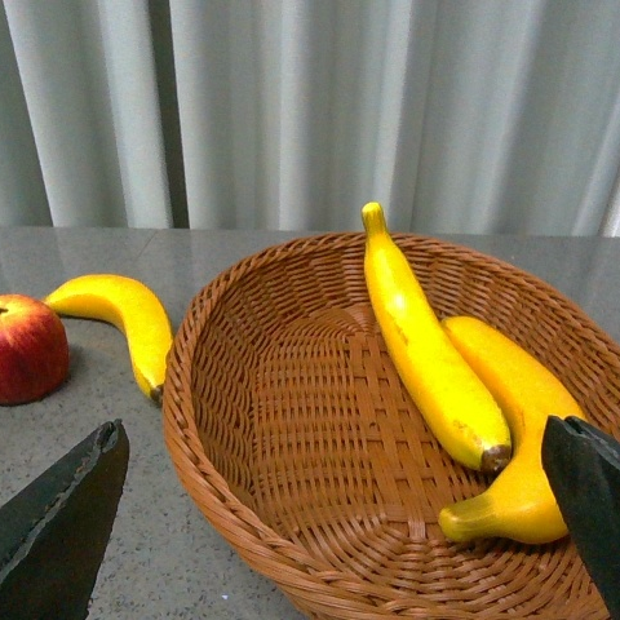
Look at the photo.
On which side, left or right, of the fingers is the curved banana at <517, 509>?

right

In the gripper's frame of reference, is the curved banana at <517, 509> up or down from the jaws' axis, and how much? Roughly is fine.

0.12 m down

how far do the fingers have to go forward to get to the wicker basket at <305, 451>
Roughly is fine.

roughly 0.14 m

Please tell me how far I should go up or down in the gripper's own frame to center on the wicker basket at <305, 451>. Roughly is fine.

0.15 m down

Looking at this frame, how far are the fingertips from the red apple at <9, 341>? Roughly is fine.

roughly 0.29 m

I need the approach-axis distance from the fingertips to the curved banana at <517, 509>. Roughly is fine.

roughly 0.08 m

